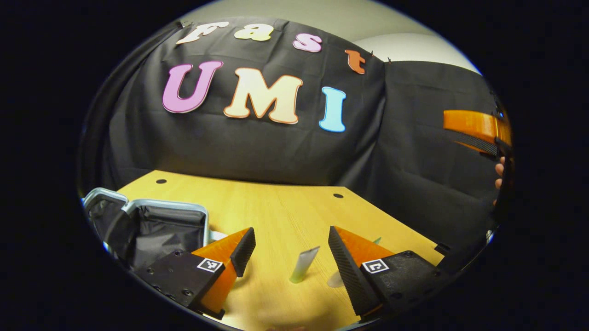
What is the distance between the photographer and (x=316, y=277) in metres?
0.200

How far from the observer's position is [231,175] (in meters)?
0.654

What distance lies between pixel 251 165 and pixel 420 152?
3.319 ft

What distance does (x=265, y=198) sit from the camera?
517 mm

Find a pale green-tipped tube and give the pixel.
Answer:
[303, 264]

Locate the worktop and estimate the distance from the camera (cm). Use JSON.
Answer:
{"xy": [276, 207], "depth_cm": 46.9}

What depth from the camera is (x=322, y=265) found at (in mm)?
236

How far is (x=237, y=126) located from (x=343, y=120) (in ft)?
1.843

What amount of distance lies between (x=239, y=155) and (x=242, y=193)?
218mm

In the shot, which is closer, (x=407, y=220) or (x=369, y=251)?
(x=369, y=251)

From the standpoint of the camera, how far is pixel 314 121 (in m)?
0.705

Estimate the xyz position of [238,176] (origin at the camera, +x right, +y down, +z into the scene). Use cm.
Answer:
(-26.5, 4.9, 66.6)

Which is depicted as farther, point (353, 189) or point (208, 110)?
point (353, 189)

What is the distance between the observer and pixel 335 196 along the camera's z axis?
63.6cm

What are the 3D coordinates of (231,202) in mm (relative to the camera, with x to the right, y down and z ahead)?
(-206, 130, 440)

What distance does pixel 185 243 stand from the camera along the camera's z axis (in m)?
0.195

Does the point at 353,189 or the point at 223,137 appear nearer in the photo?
the point at 223,137

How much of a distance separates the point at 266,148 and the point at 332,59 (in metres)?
0.721

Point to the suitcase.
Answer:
[156, 225]

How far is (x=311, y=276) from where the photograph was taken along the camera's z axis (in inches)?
8.02
